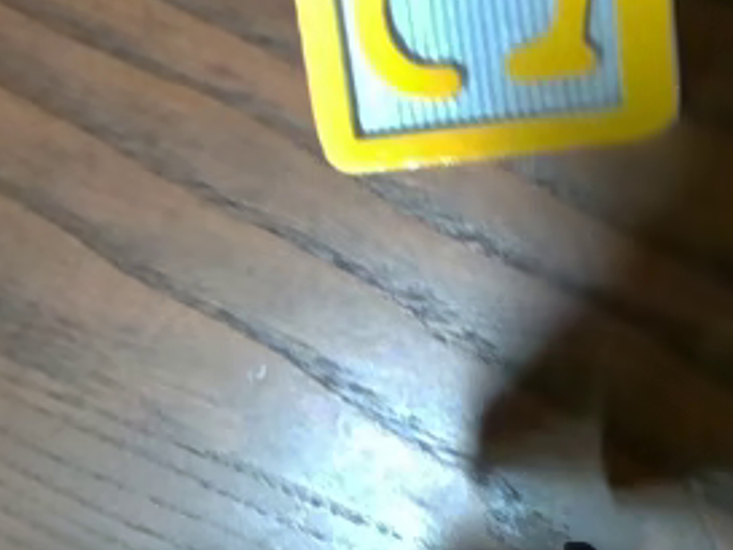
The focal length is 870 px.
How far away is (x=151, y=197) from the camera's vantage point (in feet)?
0.39

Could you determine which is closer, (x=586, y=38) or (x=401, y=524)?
(x=586, y=38)

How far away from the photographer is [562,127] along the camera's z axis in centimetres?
6.9

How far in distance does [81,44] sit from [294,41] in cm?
2.9

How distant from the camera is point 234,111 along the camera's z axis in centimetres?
11.1

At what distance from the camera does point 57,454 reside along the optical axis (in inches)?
5.22

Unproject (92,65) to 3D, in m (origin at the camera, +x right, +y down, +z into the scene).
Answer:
(-0.035, -0.027, 0.116)

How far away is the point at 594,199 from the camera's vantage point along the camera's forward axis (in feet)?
0.32

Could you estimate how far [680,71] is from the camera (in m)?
0.09

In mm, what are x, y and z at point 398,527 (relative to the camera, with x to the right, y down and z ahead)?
(5, 34, 116)

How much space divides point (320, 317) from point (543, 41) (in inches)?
2.16

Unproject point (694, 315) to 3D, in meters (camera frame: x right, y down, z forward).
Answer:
(0.038, 0.005, 0.097)

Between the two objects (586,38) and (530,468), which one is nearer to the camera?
(586,38)

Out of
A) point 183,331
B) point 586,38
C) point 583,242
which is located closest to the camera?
point 586,38

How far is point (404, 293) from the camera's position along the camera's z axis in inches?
4.26

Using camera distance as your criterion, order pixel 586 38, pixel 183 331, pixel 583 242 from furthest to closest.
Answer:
pixel 183 331, pixel 583 242, pixel 586 38

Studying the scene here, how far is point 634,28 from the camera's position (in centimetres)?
6.5

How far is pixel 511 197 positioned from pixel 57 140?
0.06 metres

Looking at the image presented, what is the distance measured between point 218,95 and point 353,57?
41mm

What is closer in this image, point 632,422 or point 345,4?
point 345,4

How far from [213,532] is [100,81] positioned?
64mm

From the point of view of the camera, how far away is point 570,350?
0.336ft

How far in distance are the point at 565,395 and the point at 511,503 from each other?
1.6cm
